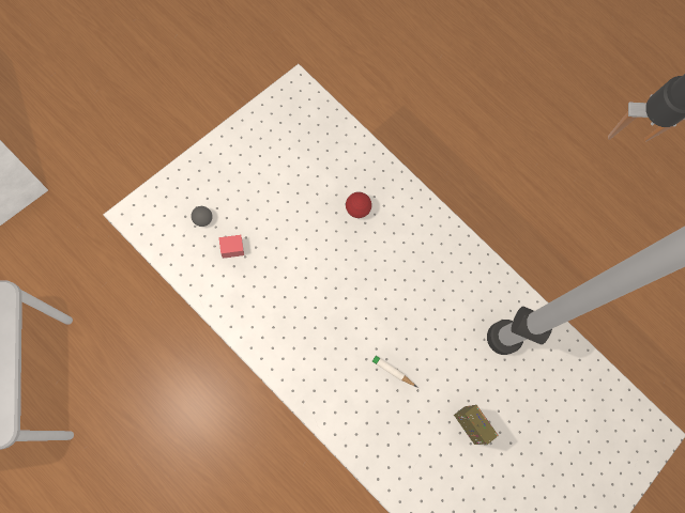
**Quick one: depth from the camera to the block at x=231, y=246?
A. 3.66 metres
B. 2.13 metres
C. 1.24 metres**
C

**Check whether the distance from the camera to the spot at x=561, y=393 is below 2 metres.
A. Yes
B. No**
A

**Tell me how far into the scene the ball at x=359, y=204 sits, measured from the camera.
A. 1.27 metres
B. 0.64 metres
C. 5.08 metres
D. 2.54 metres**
A

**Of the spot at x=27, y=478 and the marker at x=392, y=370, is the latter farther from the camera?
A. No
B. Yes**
A

